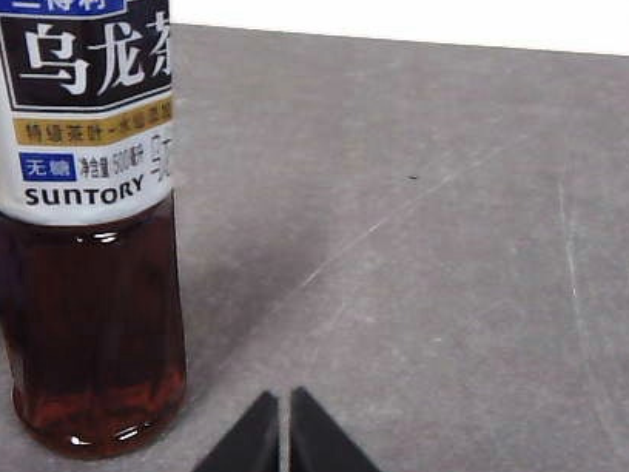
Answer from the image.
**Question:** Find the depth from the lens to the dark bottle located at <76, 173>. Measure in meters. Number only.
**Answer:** 0.182

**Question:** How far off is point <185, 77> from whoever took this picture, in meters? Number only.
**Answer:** 0.563

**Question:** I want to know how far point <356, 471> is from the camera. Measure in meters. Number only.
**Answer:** 0.091

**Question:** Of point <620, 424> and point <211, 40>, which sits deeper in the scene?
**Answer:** point <211, 40>

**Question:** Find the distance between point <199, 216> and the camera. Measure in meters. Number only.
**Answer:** 0.388

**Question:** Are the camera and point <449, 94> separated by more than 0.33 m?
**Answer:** Yes

